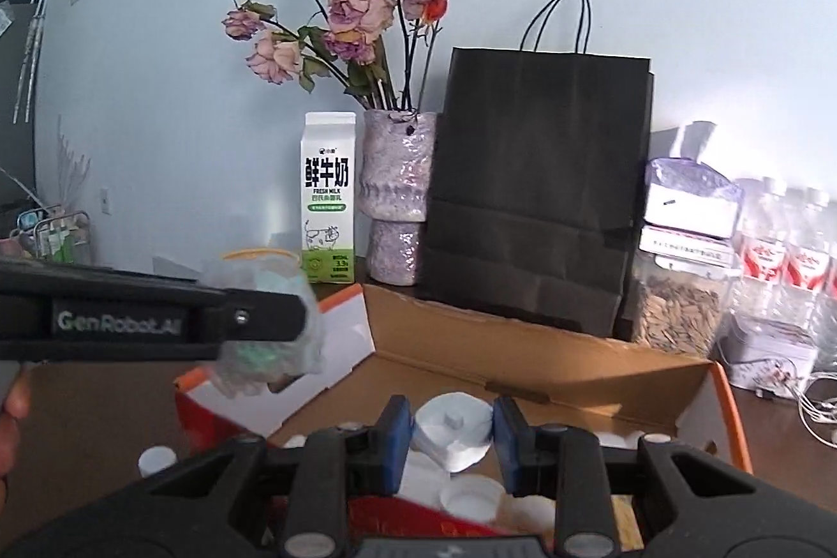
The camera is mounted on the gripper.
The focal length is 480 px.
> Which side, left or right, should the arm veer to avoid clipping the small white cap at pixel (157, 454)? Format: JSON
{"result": "right"}
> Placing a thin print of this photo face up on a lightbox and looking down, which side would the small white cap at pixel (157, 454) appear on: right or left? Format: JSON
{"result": "left"}
